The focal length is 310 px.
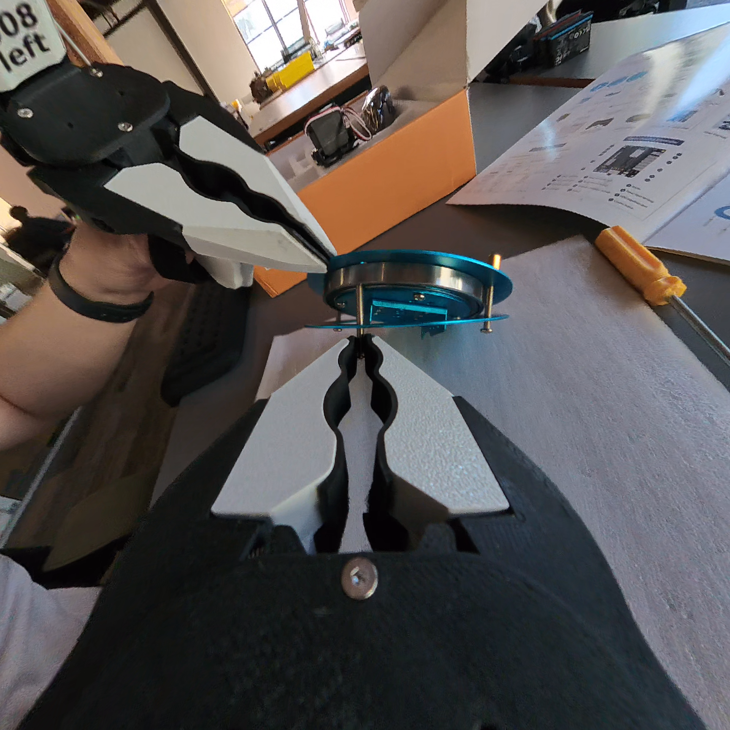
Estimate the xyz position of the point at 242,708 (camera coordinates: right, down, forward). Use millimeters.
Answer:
(-15, 43, 38)

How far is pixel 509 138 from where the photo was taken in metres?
0.38

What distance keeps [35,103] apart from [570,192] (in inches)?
13.03

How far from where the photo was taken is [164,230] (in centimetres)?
13.6

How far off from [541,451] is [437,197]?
31.7cm

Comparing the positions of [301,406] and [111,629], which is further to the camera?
[301,406]

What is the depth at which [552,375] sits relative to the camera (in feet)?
0.56

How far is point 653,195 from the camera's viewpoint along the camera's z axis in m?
0.21

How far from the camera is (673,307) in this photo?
0.17 metres

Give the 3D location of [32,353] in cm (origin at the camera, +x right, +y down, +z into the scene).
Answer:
(-28.0, -1.0, 25.8)

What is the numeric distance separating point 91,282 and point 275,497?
0.781 feet

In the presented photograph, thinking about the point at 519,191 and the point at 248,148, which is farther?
the point at 519,191

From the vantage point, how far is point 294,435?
0.08m

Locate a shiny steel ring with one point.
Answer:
(399,272)

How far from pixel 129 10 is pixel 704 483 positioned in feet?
26.87

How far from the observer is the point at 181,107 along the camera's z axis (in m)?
0.16

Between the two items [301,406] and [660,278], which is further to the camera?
[660,278]

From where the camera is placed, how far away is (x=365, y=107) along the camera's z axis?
428mm
